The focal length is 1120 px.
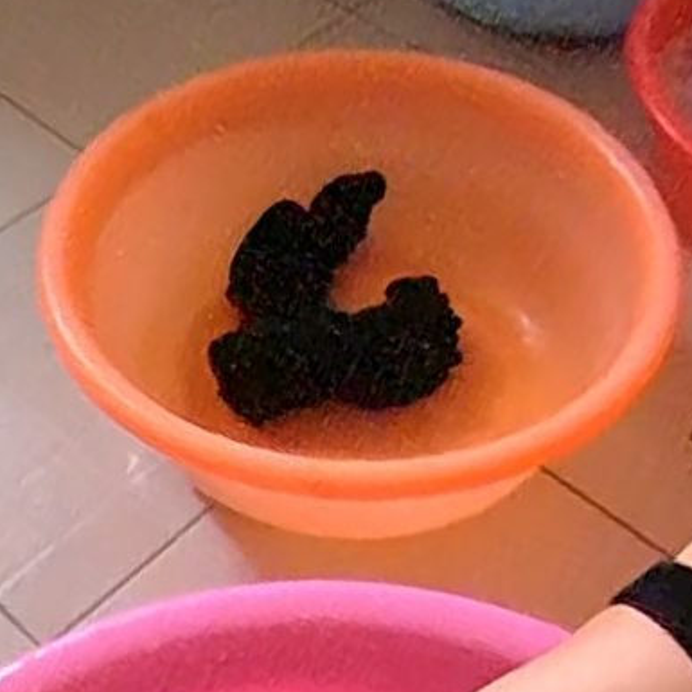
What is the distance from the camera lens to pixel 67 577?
0.658 meters

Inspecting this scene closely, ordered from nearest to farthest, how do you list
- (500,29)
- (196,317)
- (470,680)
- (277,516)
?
1. (470,680)
2. (277,516)
3. (196,317)
4. (500,29)

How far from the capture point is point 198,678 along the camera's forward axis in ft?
1.539

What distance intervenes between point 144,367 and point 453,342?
0.209 m

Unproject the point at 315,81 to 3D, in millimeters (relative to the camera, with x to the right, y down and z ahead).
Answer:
(-22, -181, 779)

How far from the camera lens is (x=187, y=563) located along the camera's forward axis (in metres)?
0.662

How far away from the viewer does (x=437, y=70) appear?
0.753 metres

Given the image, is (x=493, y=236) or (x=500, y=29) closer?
(x=493, y=236)

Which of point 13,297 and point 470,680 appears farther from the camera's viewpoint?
point 13,297

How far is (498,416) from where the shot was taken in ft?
2.488

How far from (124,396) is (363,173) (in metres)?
0.297

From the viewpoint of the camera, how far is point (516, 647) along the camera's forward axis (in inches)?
18.22

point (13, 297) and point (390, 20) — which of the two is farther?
point (390, 20)

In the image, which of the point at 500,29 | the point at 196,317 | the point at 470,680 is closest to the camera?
the point at 470,680

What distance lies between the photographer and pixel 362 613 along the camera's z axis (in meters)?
0.464

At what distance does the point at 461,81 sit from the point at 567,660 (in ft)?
1.689

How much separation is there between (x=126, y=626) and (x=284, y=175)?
1.413ft

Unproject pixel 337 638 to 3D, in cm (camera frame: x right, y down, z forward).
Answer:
(-0.4, 12.4, 46.5)

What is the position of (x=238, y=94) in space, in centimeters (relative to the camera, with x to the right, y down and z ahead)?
(-7.7, -17.7, 79.6)

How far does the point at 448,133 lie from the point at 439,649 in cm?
40.5

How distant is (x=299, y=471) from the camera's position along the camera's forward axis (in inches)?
21.78

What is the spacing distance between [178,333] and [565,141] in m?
0.280

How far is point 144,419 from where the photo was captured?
57.2cm
